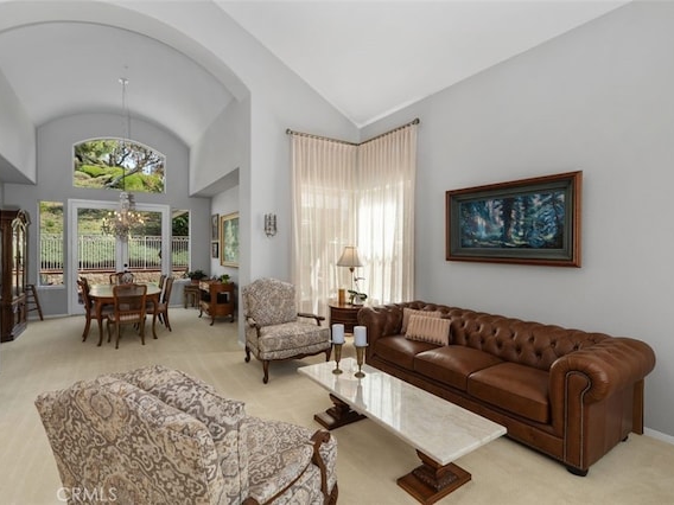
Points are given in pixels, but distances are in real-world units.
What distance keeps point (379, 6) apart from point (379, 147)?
182 cm

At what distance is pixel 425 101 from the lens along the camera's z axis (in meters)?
4.62

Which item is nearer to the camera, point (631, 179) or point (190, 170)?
point (631, 179)

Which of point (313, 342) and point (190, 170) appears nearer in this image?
point (313, 342)

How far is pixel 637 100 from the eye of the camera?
9.34 ft

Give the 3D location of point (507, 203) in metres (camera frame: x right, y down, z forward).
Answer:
(1.74, -0.50, 3.69)

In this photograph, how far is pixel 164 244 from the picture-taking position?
8.28 meters

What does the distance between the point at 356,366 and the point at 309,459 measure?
5.31ft

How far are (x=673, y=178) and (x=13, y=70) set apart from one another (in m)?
7.65

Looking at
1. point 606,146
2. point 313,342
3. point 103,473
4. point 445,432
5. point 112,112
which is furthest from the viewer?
point 112,112

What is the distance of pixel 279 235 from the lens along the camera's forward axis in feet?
16.7

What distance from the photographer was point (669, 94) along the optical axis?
8.84 feet

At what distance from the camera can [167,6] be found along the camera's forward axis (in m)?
4.19

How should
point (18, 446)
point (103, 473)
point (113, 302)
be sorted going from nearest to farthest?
1. point (103, 473)
2. point (18, 446)
3. point (113, 302)

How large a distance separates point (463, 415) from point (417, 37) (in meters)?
3.83

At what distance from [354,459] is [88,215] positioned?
308 inches

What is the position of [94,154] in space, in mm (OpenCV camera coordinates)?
(-5299, -2134, 7641)

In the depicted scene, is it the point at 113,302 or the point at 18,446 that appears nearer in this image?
the point at 18,446

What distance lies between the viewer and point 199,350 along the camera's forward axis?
492cm

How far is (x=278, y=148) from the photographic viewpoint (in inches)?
199

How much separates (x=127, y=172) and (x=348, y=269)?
5.84 m

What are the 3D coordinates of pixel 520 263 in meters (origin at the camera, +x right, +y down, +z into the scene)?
(1.80, 0.11, 3.56)

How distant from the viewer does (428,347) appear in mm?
3510
